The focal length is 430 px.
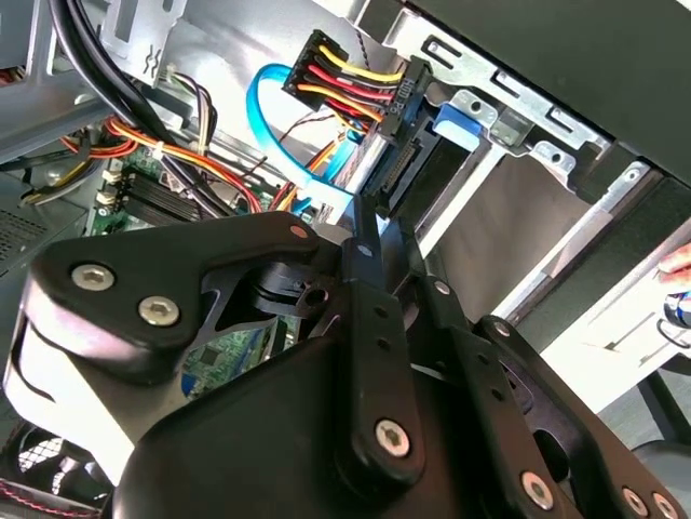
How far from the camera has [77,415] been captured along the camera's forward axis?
71 mm

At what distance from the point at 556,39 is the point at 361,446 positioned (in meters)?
0.122

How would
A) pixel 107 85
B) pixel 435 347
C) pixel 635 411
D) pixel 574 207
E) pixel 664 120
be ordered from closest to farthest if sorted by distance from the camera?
pixel 435 347
pixel 664 120
pixel 574 207
pixel 107 85
pixel 635 411

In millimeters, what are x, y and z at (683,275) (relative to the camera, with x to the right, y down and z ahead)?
(258, 14, 321)

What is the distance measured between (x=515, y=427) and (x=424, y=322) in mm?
38

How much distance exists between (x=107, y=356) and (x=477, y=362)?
0.070 meters

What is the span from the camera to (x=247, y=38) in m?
0.283

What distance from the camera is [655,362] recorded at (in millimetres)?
404

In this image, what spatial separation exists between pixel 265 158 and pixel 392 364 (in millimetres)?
271

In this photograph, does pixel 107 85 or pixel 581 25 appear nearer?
pixel 581 25

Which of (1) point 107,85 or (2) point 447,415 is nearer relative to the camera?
(2) point 447,415

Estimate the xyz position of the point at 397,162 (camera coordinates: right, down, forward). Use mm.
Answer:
(21, -36, 165)

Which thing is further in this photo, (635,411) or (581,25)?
(635,411)

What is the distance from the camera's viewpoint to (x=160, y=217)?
332mm

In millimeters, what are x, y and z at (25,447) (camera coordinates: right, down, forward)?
(-241, 143, 319)

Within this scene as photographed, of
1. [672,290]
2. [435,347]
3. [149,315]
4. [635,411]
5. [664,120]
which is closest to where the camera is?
[149,315]

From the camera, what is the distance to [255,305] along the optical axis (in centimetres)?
11.0

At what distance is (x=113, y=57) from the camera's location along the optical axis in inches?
9.41

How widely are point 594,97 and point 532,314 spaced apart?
8.3 centimetres

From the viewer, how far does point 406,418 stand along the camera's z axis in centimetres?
6.9

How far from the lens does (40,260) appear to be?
70 mm

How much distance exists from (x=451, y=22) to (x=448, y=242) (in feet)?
0.688

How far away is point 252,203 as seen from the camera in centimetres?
26.0
